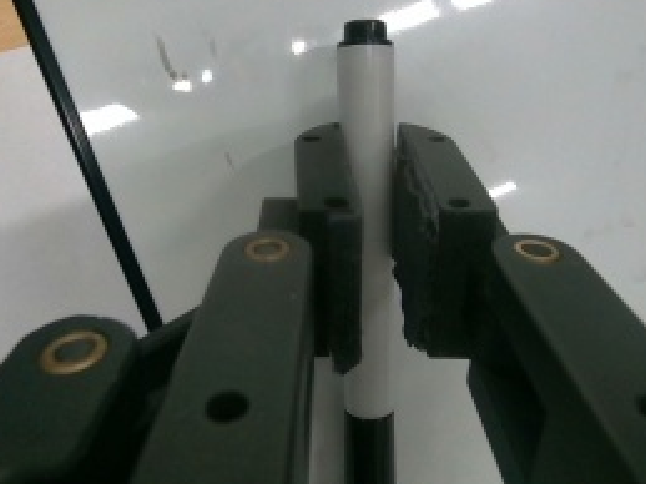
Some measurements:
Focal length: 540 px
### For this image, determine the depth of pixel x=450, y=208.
0.080 m.

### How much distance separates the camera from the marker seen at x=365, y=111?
0.097 m.

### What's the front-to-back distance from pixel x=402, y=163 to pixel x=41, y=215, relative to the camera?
0.128 m.

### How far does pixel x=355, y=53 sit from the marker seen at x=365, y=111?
0.010 m.

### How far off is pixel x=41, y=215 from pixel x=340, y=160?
0.180 m.

